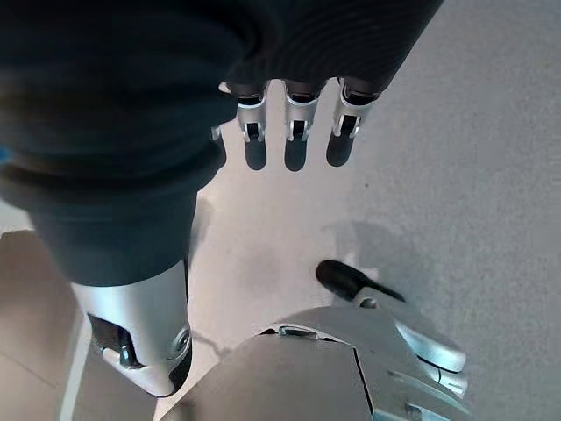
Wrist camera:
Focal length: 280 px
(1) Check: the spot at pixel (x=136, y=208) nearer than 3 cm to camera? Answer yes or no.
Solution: No.
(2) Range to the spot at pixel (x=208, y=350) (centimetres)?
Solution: Approximately 71.7 cm.
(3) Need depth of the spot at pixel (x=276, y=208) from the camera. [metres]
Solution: Approximately 0.721 m.
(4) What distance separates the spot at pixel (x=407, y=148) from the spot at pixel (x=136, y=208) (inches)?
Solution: Approximately 27.3 in.
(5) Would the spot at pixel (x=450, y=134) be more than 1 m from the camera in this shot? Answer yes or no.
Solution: No.
